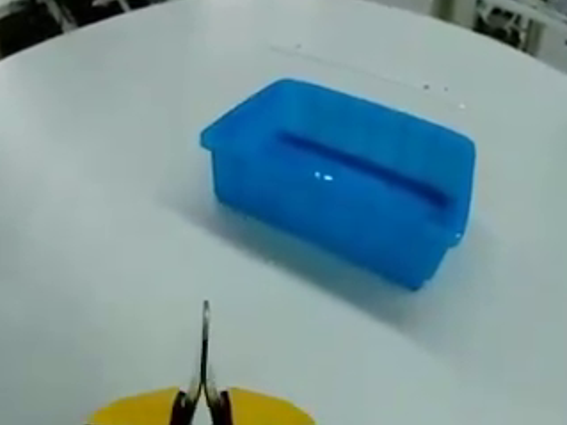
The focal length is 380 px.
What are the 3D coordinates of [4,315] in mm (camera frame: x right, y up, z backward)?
(-157, -62, -167)

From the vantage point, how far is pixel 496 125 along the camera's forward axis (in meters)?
0.39

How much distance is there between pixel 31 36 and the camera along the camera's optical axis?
5.529 ft

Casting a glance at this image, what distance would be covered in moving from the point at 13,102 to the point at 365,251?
1.464ft

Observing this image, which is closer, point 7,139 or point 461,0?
point 7,139

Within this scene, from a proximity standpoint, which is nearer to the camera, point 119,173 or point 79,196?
point 79,196

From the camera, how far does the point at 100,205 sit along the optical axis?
243 mm

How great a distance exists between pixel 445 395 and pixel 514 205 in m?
0.19

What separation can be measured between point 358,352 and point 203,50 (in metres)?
0.46

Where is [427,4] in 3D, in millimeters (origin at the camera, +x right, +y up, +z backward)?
(1017, 1318, -2073)

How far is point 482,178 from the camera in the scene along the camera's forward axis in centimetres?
30.5

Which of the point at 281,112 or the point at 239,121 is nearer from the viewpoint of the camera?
the point at 239,121

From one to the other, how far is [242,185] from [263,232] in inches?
1.26

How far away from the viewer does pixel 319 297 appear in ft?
0.67

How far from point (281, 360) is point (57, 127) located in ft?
1.03

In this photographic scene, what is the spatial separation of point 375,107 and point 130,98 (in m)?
0.26

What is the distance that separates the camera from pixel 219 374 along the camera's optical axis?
166 millimetres

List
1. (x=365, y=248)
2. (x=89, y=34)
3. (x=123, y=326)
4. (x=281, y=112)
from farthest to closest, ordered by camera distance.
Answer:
(x=89, y=34)
(x=281, y=112)
(x=365, y=248)
(x=123, y=326)

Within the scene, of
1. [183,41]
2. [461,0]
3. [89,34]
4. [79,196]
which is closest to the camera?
[79,196]

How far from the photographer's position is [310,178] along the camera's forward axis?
0.20 metres

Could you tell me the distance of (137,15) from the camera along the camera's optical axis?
0.70 meters

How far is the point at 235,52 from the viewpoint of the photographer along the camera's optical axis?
1.602ft

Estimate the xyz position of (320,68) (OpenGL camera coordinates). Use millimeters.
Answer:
(54, 182, -458)
